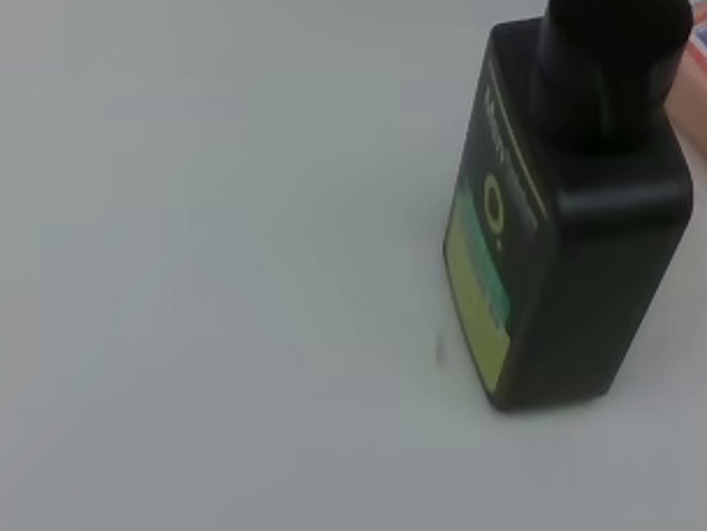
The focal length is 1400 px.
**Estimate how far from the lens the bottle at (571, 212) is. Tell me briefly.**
The depth of the bottle at (571, 212) is 33.3cm.

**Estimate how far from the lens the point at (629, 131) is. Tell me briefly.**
The depth of the point at (629, 131) is 32.9cm.

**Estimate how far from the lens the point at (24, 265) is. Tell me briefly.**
The depth of the point at (24, 265) is 42.5cm.

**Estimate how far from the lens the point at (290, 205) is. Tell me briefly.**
The depth of the point at (290, 205) is 44.6cm.

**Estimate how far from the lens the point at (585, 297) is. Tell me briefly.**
The depth of the point at (585, 297) is 35.7cm.

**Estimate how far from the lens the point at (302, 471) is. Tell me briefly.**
The depth of the point at (302, 471) is 39.6cm.

